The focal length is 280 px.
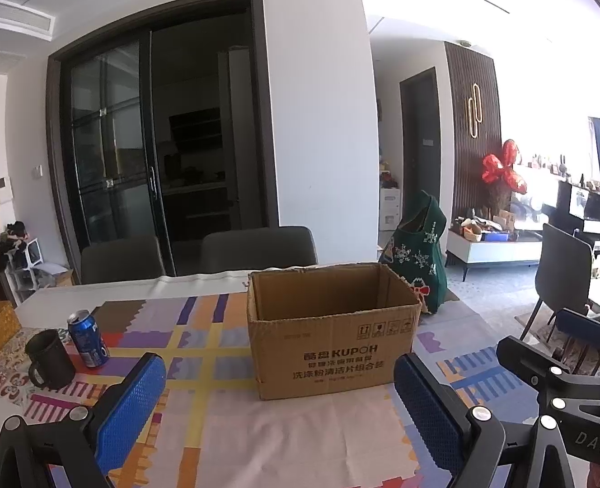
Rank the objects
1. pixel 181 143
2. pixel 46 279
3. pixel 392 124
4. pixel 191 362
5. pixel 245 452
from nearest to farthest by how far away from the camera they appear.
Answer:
1. pixel 245 452
2. pixel 191 362
3. pixel 46 279
4. pixel 181 143
5. pixel 392 124

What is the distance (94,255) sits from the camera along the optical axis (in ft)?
2.829

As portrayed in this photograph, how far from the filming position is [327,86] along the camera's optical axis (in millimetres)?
1377

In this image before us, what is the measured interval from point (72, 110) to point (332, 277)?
207.7cm

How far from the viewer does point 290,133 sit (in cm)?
144.1

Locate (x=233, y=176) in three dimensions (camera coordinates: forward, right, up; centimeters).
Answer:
(172.2, -41.8, 44.0)

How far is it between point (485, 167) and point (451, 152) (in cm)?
40.1

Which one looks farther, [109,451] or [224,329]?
[224,329]

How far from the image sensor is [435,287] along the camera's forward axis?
53.7cm

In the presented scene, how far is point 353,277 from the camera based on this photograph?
473 millimetres

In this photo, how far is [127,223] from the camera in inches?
63.48

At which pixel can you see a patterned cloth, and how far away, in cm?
(202, 443), 28.4 cm

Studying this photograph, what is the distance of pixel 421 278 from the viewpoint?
54.4 centimetres

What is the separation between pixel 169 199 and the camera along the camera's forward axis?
3.058 m

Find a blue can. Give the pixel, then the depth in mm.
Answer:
[87,338], 384 mm

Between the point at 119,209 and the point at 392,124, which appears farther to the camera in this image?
the point at 392,124

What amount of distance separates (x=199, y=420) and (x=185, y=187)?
308.8 centimetres

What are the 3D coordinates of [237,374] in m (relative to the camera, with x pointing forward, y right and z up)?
(0.422, -0.104, -0.219)

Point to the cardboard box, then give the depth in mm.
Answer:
(330, 330), 331 mm

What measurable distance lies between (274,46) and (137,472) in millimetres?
1748

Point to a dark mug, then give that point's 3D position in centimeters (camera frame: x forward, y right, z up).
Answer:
(50,367), at (31.9, -46.0, -21.3)
